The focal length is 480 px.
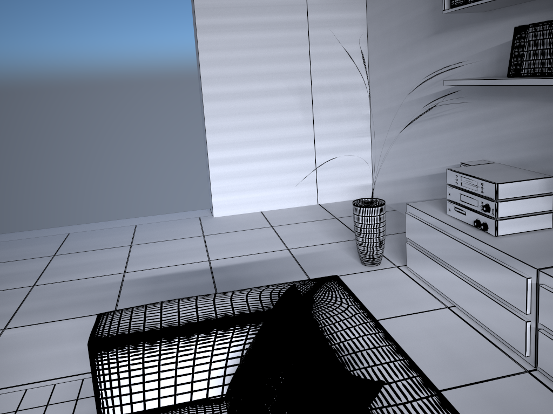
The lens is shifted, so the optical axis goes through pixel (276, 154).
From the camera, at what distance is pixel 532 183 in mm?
2344

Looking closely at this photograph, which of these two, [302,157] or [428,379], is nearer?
[428,379]

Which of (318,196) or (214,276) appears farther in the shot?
(318,196)

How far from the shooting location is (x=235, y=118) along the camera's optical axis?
14.9 feet

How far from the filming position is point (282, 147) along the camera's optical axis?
469cm

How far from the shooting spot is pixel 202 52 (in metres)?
4.40

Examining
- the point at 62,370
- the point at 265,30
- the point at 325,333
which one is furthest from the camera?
the point at 265,30

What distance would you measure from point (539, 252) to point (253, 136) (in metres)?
2.92

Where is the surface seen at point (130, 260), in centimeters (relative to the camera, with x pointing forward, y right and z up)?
(364, -112, -81)

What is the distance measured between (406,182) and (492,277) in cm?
203

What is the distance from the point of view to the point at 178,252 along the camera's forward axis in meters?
3.75

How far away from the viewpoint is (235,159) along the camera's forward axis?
181 inches

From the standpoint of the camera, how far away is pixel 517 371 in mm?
2029

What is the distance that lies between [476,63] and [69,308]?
299 cm

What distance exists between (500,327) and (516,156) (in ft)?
3.52

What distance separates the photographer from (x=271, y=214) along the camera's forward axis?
4.61 meters

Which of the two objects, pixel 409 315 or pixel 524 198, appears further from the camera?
pixel 409 315

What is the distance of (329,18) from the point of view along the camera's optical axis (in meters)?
4.61

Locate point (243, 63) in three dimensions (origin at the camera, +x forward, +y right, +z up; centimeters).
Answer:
(450, -31, 85)

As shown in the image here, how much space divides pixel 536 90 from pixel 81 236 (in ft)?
12.4

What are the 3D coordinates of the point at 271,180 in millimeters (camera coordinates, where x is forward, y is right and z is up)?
(4715, -51, -265)

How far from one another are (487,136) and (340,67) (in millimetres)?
1942

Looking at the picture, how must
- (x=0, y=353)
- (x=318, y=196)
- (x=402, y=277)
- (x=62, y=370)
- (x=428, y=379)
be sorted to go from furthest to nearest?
(x=318, y=196)
(x=402, y=277)
(x=0, y=353)
(x=62, y=370)
(x=428, y=379)
